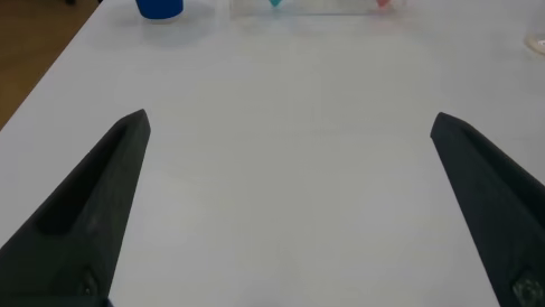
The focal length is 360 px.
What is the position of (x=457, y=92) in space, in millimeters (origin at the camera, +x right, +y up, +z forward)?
(193, 64, 379)

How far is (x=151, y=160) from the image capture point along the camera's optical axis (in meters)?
0.305

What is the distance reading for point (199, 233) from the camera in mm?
258

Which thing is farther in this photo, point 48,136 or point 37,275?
point 48,136

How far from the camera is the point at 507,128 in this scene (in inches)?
13.44

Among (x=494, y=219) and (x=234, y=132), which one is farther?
(x=234, y=132)

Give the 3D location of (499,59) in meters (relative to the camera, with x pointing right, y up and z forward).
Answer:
(0.267, 0.110, 0.424)

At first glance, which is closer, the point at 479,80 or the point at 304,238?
the point at 304,238

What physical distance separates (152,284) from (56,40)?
207.2 centimetres

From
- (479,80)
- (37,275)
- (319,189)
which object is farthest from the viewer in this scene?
(479,80)

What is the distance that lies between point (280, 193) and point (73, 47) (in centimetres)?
33.1

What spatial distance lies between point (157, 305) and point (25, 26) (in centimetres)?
234.9

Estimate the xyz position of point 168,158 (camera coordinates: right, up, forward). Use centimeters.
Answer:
(-8.9, -0.4, 30.7)

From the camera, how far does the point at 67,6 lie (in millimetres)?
2153

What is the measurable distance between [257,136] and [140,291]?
16.0 cm

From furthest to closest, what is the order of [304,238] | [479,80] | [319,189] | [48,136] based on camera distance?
[479,80] > [48,136] > [319,189] > [304,238]

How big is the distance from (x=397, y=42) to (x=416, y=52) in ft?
0.094

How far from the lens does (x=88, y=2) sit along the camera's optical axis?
2195 millimetres

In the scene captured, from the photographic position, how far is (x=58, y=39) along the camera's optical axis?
1863mm

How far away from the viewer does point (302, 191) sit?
11.26 inches

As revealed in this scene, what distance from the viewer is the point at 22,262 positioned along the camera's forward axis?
0.073 meters

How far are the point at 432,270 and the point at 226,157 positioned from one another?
17.5cm

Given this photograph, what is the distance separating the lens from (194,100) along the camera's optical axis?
14.28 inches
